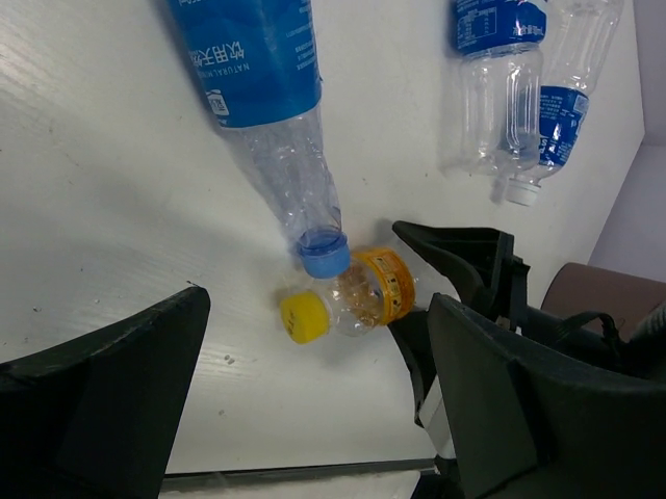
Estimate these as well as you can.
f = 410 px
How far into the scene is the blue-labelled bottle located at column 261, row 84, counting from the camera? Looks like 0.178 m.
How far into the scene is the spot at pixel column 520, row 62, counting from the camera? Looks like 0.300 m.
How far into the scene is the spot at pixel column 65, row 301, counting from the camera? Looks like 0.195 m.
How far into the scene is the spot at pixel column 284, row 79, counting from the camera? Looks like 0.179 m.
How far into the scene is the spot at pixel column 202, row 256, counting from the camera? Looks like 0.237 m.
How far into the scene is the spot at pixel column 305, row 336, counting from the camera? Looks like 0.262 m.
